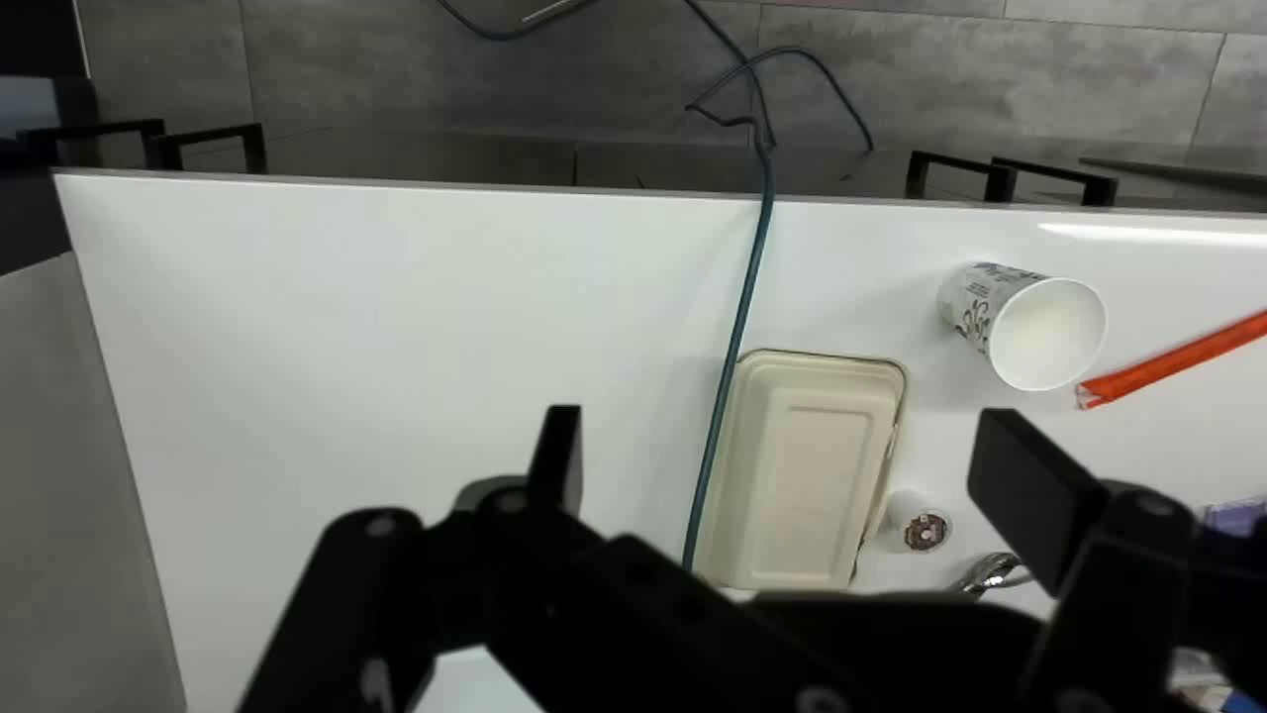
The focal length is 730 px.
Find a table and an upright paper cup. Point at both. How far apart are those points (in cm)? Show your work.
Table: pixel (397, 328), depth ≈ 59.9 cm
Upright paper cup: pixel (1050, 333), depth ≈ 53.6 cm
Difference across the image ≈ 50.3 cm
Depth difference = 59.9 − 53.6 = 6.3 cm
Distance = √(difference across the image² + depth difference²) = √(50.3² + 6.3²) = 50.7 cm
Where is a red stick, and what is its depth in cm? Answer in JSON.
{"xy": [1179, 358], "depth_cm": 66.2}
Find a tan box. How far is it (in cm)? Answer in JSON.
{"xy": [812, 485], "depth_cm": 59.5}
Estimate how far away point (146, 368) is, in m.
0.597
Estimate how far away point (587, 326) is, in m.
0.609
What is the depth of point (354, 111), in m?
1.326
